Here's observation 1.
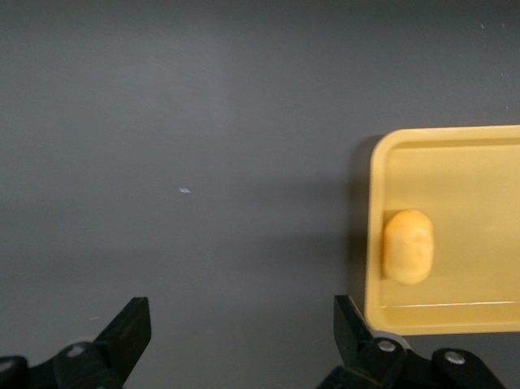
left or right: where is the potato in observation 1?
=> right
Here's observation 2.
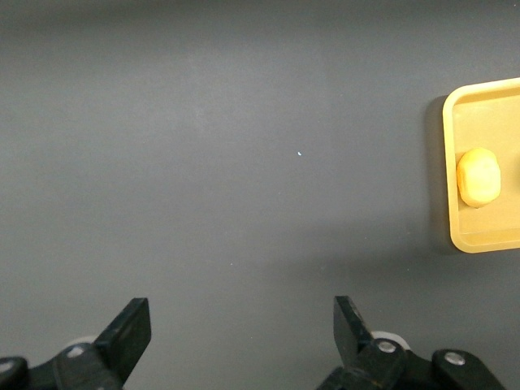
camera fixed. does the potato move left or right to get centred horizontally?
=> left
